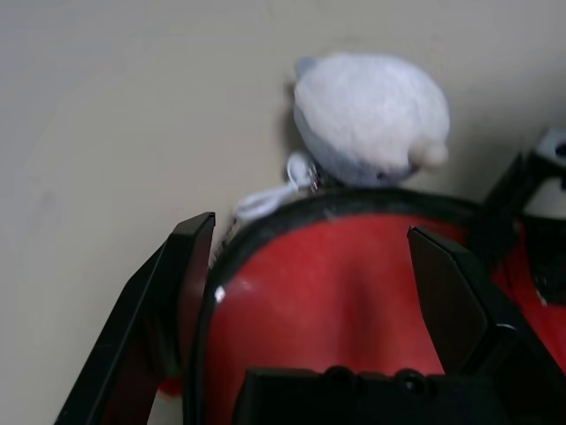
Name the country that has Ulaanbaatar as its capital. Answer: Ulaanbaatar is the capital of Mongolia.
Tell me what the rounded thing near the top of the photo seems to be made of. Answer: It seems to be made of soft, fuzzy plush fabric.
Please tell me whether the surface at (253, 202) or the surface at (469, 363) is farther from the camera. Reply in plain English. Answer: The surface at (253, 202) is the farther one.
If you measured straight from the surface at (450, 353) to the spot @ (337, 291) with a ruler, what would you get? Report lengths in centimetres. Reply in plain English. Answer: ~8.3 centimetres
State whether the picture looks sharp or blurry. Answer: Blurry
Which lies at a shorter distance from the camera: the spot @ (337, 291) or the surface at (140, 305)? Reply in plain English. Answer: That's the surface at (140, 305).
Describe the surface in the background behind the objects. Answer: A plain, pale greyish-beige surface
